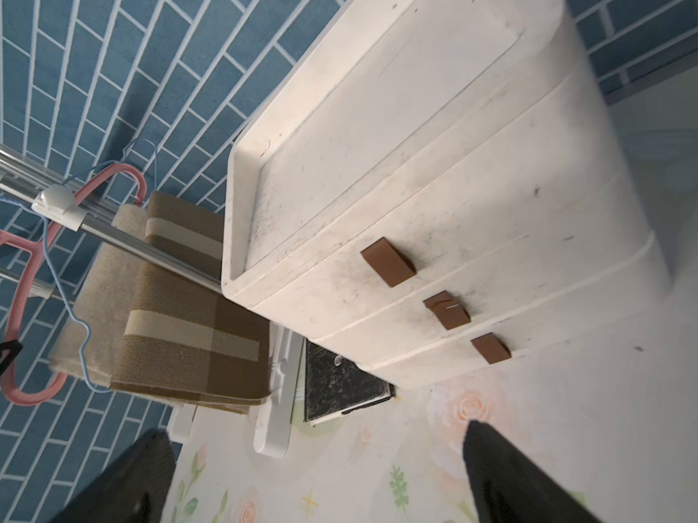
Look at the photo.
Q1. The black notebook sideways from the fingers: how far, in centimetres? Leave out the unit. Use signs: + is right.
A1. +4.2

Q2. Would moving the gripper 40 cm in its pointing direction leave it still before the black notebook?
A2. no

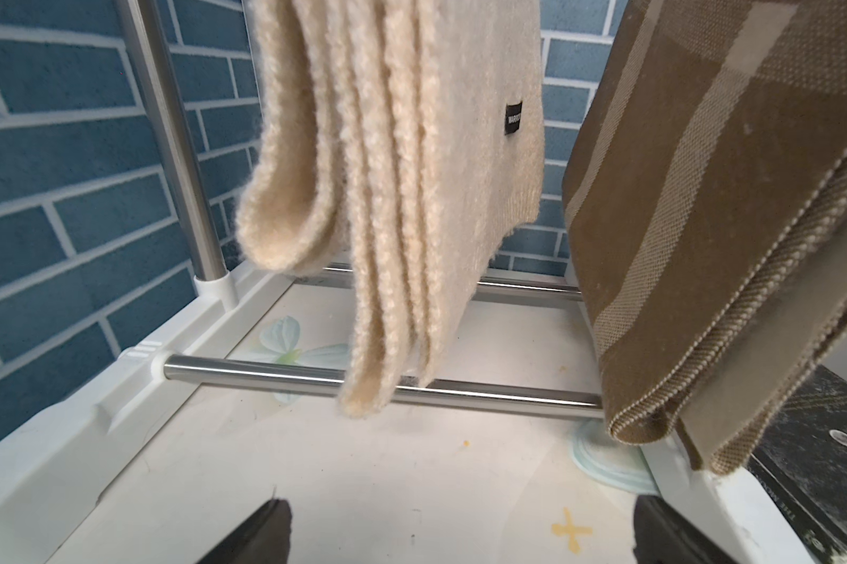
Q3. The fuzzy cream scarf sideways from the fingers: how far, in centimetres? Leave out the unit. Positive means right.
A3. -1.5

Q4. Would moving the gripper 20 cm in its pointing direction leave it still before the striped cloth at <783, 73>?
A4. no

